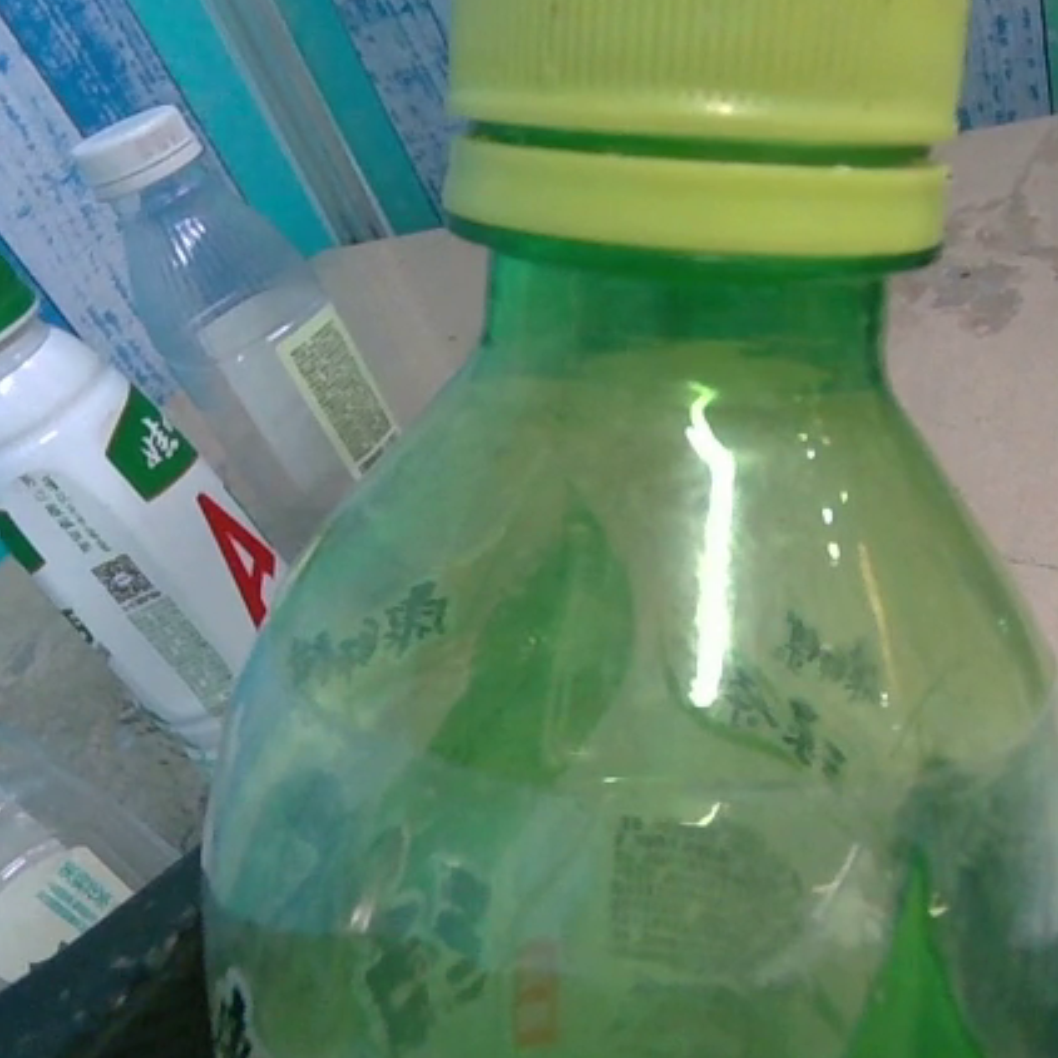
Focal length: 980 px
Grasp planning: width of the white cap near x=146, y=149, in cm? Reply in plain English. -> The real width of the white cap near x=146, y=149 is roughly 2.1 cm.
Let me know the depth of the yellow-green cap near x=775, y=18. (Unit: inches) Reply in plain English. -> The yellow-green cap near x=775, y=18 is at a depth of 1.8 in.
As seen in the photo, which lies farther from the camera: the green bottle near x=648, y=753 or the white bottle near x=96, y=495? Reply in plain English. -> From the camera's viewpoint, the farther of the green bottle near x=648, y=753 and the white bottle near x=96, y=495 is the white bottle.
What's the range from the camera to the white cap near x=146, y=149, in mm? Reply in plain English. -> In camera coordinates, the white cap near x=146, y=149 has a depth of 328 mm.
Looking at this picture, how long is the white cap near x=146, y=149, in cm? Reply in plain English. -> At its longest, the white cap near x=146, y=149 measures roughly 3.9 cm.
